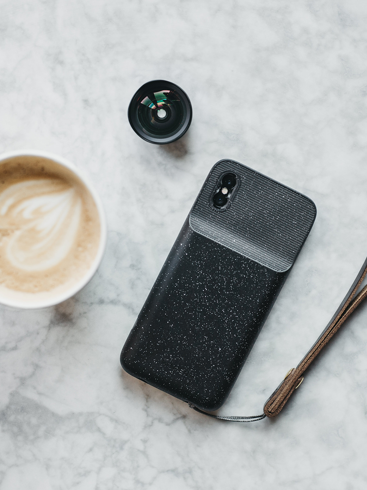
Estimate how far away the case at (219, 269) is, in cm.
66.2
